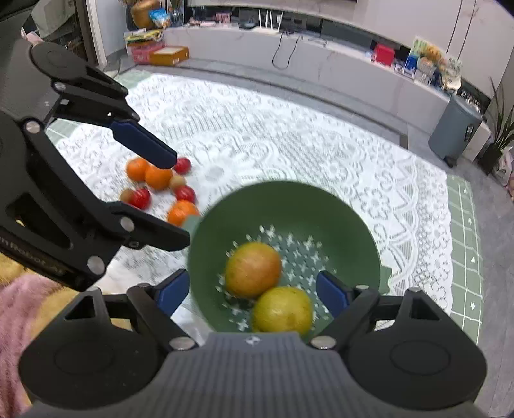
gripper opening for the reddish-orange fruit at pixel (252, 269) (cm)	5.9
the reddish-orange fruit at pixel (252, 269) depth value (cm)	24.0
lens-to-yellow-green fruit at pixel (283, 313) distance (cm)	21.4
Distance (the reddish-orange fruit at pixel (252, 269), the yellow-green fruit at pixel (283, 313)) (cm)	5.5
